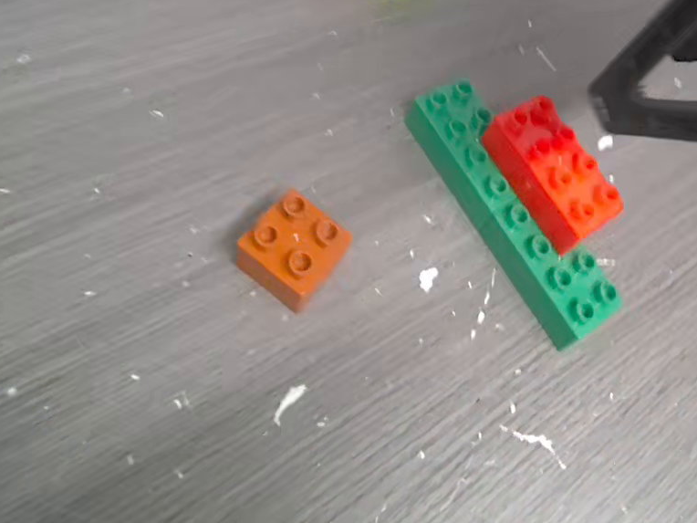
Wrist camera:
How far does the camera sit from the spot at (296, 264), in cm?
23.9 centimeters
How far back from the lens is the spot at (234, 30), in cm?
30.1 centimeters
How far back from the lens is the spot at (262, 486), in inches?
8.9 inches
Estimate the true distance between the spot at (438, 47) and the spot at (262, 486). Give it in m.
0.221 meters
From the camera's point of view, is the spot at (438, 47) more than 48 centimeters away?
Nope
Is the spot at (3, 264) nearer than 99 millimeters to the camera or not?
Nope
